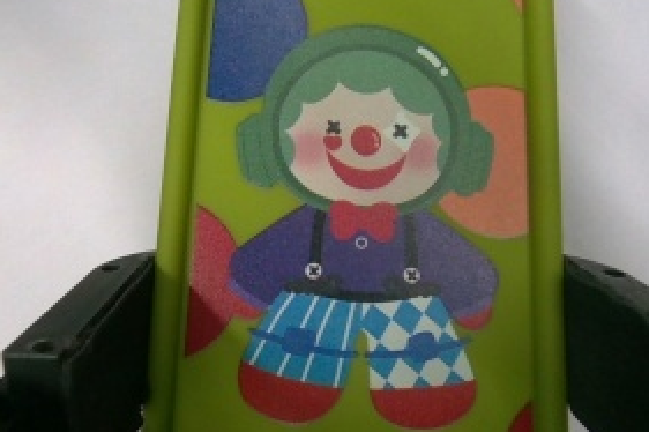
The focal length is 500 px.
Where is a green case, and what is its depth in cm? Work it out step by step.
Location: (359, 343)
Endpoints: (160, 241), (560, 241)
Size in pixels = 560 - 160 = 400 px
Real size ≈ 6.6 cm
Distance from the camera = focal length · real size / size in pixels = 500 · 6.6 / 400 = 8.2 cm
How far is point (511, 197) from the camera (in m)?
0.083
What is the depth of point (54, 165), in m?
0.147
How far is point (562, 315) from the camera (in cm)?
8.1
